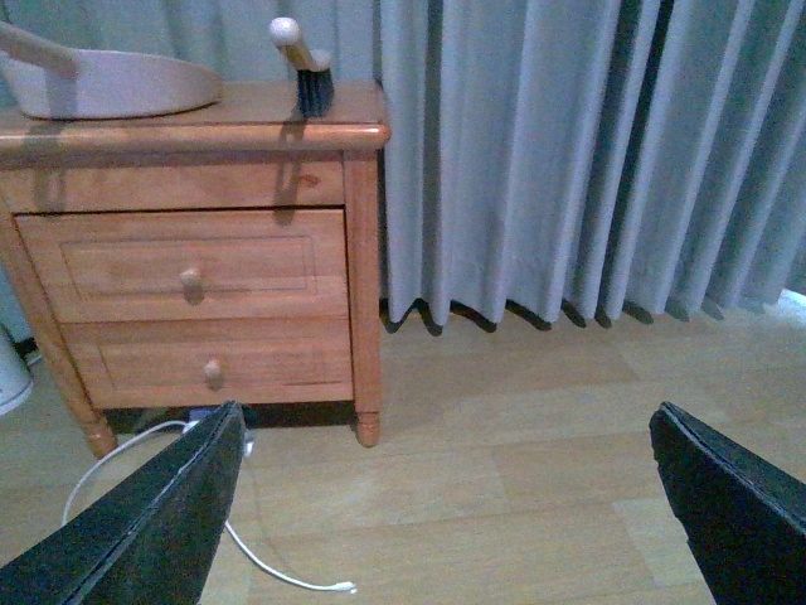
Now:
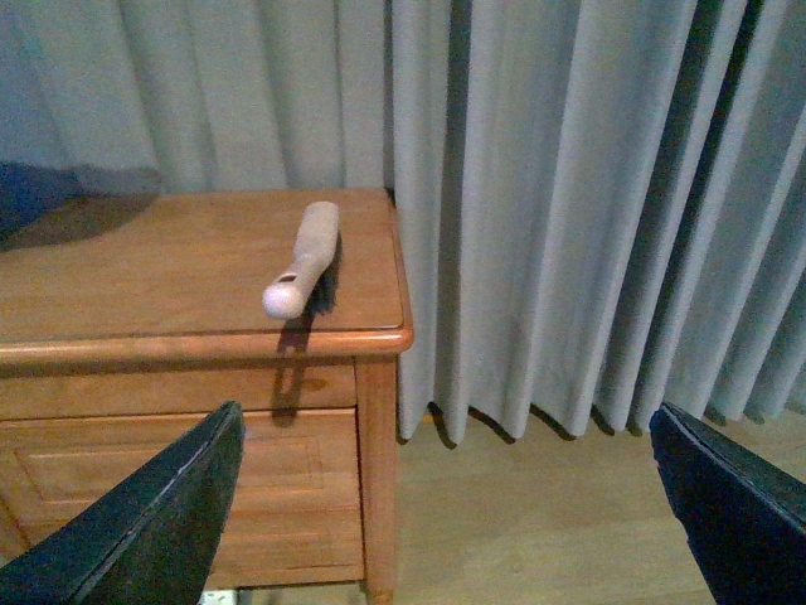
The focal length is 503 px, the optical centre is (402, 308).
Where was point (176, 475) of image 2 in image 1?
on the gripper
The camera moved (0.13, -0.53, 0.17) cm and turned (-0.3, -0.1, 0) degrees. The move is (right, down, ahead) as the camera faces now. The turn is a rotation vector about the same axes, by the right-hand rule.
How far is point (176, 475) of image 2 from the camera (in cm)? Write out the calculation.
Same point in image 1: it moves with the camera, so can't triangulate
Depth by eye: about 7.7 cm
